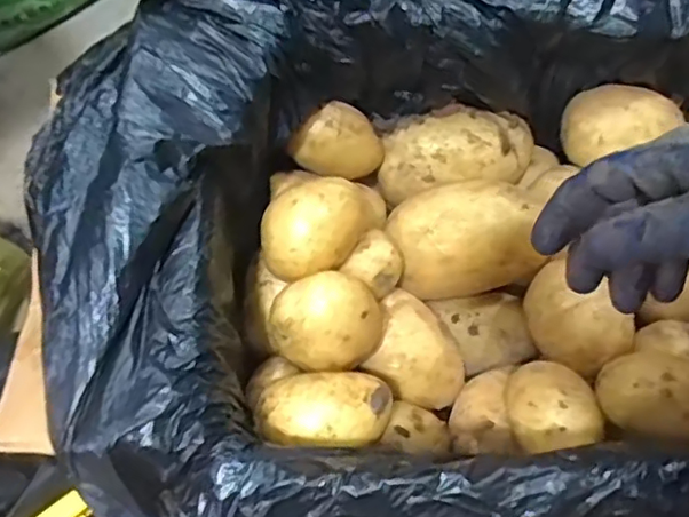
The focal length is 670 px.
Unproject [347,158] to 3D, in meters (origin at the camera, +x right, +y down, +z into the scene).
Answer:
(0.002, -0.081, 0.543)

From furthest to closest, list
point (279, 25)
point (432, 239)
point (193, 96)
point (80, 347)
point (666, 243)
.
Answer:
point (432, 239)
point (279, 25)
point (193, 96)
point (80, 347)
point (666, 243)

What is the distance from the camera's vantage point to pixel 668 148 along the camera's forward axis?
1.015 ft

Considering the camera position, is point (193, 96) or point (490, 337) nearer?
point (193, 96)

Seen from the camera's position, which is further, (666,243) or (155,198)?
(155,198)

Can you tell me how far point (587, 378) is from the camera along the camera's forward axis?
505 mm

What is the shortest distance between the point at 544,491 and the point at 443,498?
5.4 cm

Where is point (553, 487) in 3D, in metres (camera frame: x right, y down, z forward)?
(0.111, 0.122, 0.360)

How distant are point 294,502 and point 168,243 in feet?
0.57

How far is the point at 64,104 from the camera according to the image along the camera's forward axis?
1.595 feet

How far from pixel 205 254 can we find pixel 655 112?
387 mm

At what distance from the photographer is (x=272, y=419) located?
1.457ft

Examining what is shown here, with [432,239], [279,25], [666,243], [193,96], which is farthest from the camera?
[432,239]

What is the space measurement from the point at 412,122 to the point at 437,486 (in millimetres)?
318

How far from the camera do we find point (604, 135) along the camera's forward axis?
0.56m

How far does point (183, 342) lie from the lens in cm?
39.2

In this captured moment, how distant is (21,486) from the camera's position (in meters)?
0.50

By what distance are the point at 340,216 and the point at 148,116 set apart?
0.15m

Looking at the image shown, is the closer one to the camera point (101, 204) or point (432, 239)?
point (101, 204)

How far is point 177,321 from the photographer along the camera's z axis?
0.40m

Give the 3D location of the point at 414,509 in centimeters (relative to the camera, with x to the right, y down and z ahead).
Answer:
(3.8, 13.5, 36.4)

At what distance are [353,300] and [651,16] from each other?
299 millimetres

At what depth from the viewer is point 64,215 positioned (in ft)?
1.43
